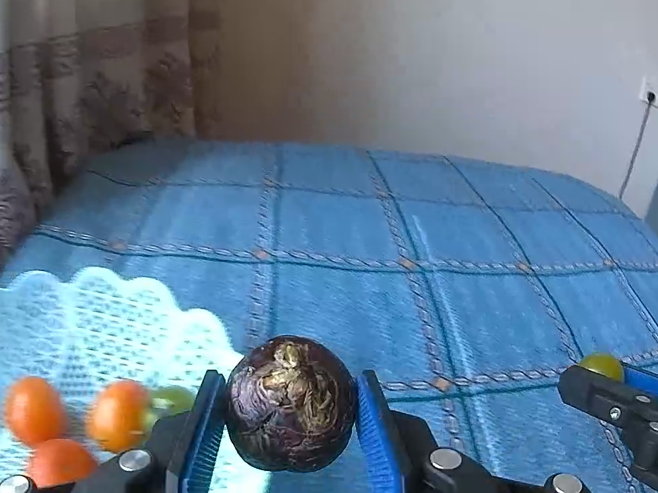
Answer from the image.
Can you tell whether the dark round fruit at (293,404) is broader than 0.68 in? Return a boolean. True
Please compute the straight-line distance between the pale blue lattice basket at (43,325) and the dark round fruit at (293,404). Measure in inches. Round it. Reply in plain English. 8 in or so.
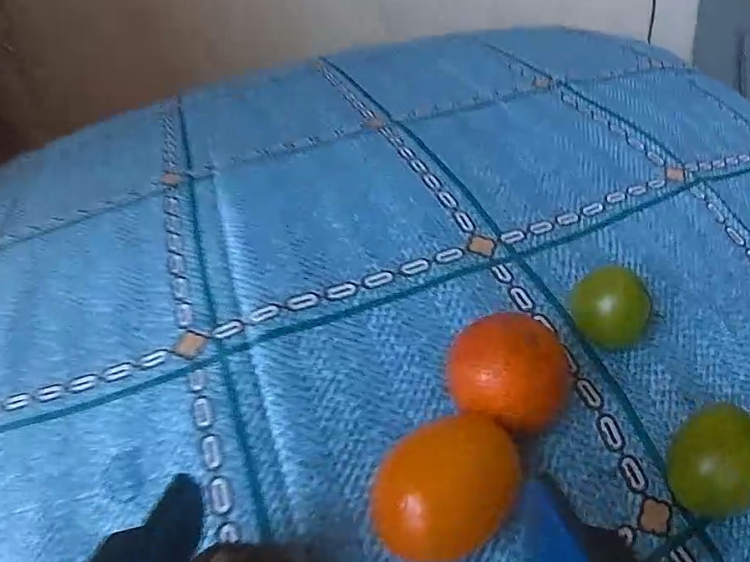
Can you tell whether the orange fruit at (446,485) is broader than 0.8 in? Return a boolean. True
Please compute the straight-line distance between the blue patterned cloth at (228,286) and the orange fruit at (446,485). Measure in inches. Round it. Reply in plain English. 5 in or so.
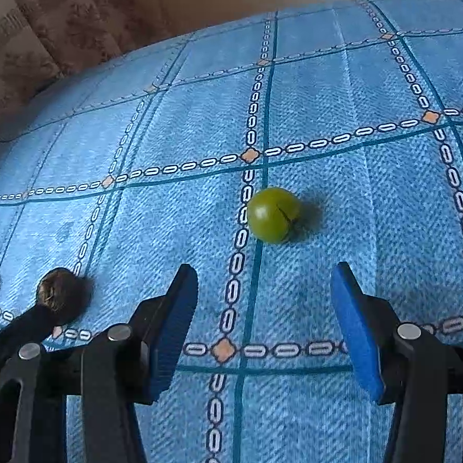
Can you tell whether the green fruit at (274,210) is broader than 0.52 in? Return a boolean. True
